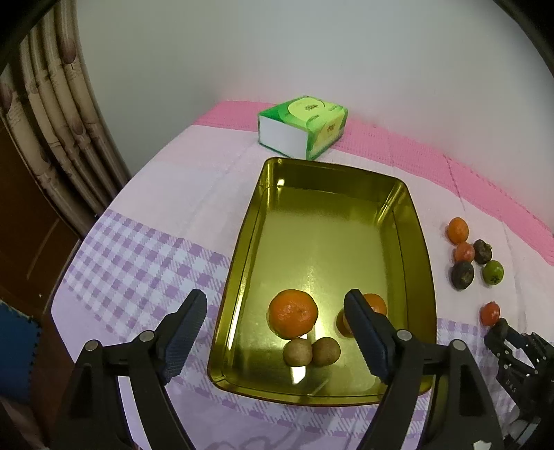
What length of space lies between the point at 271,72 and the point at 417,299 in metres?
0.497

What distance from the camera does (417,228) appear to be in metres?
0.188

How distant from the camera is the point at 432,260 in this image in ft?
0.711

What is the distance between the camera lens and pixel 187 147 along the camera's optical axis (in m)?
0.336

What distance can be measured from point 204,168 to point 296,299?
9.49 inches

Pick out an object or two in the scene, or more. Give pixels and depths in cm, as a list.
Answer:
- gold tin [411, 242]: 19.9 cm

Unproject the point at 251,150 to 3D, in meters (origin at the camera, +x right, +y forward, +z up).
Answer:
(-0.039, 0.325, 0.136)

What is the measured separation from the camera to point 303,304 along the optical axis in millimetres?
161

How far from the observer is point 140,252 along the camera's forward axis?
219mm

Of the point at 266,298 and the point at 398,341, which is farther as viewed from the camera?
the point at 266,298

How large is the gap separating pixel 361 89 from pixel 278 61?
186 millimetres

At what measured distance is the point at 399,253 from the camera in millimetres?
222

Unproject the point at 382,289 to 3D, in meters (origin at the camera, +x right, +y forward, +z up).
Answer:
(0.111, 0.199, -0.056)

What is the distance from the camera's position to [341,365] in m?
0.159

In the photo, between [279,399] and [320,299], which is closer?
[279,399]

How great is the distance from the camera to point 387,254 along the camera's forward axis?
0.727 feet

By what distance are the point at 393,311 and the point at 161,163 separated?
39.6cm

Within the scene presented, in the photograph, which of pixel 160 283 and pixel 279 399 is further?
pixel 160 283
